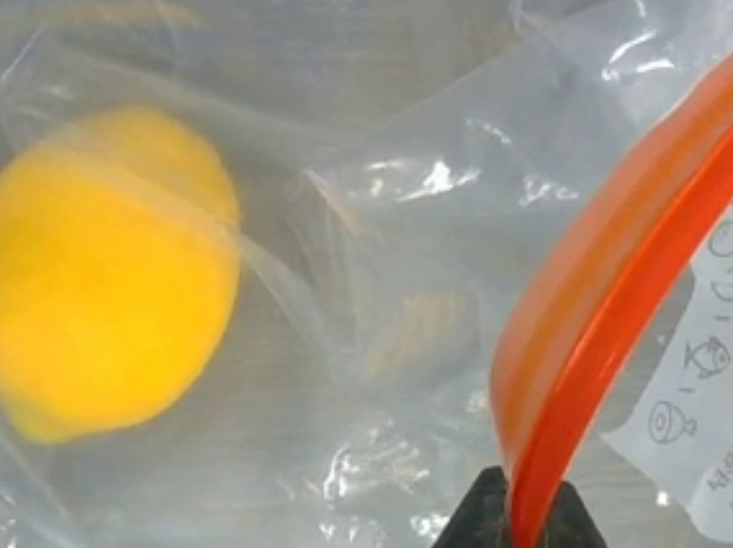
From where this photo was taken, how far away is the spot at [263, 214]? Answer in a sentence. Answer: In camera coordinates, the spot at [263, 214] has a depth of 31.5 cm.
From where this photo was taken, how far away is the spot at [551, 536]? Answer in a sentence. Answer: In camera coordinates, the spot at [551, 536] has a depth of 11.1 cm.
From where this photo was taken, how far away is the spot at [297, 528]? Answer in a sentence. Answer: In camera coordinates, the spot at [297, 528] has a depth of 32.9 cm.
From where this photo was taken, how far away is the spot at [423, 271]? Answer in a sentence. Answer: In camera coordinates, the spot at [423, 271] has a depth of 32.4 cm.
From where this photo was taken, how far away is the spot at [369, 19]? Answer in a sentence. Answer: In camera coordinates, the spot at [369, 19] has a depth of 31.2 cm.
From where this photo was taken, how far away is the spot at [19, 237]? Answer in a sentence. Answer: In camera coordinates, the spot at [19, 237] has a depth of 26.7 cm.
